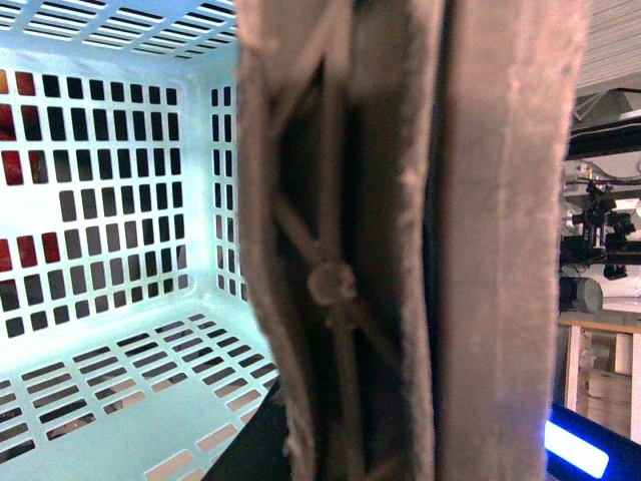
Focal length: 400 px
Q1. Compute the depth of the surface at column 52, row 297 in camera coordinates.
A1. 28.4cm

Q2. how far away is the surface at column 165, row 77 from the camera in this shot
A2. 29.4cm

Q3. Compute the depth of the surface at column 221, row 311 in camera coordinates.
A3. 34.2cm

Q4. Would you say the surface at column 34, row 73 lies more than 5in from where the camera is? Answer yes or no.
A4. yes

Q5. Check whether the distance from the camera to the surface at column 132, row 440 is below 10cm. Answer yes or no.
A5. no

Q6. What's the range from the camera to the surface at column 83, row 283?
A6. 29.6cm

